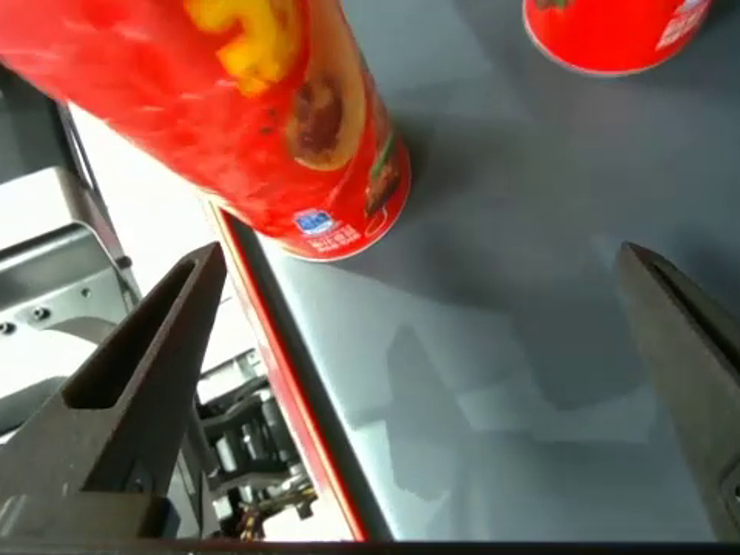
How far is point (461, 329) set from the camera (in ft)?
0.602

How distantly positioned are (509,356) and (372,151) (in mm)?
87

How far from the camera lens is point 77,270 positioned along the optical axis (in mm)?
370

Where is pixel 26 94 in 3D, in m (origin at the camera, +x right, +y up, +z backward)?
(-0.264, 0.141, -0.390)

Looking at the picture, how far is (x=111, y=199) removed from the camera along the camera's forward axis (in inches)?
16.00

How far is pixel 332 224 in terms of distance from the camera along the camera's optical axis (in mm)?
160

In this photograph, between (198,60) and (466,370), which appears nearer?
(198,60)

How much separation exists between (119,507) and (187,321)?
0.043 m

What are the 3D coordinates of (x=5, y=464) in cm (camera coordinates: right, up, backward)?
(-4.9, -2.5, -6.9)

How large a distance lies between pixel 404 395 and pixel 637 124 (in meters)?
0.134

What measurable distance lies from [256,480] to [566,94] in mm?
844

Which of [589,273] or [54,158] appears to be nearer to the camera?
[589,273]

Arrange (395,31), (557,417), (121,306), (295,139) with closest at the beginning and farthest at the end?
(295,139)
(557,417)
(395,31)
(121,306)

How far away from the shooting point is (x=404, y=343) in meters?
0.186

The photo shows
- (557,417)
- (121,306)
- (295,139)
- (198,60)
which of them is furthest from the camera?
(121,306)

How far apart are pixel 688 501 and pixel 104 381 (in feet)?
0.572

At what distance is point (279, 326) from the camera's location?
0.647 ft

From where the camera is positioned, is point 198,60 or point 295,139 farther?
point 295,139

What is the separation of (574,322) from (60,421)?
156 mm

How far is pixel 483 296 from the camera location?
0.605 feet

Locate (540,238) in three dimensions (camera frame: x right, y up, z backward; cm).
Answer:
(6.3, 1.4, -18.5)

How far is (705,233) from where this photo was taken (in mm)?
174

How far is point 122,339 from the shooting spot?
9.0 centimetres
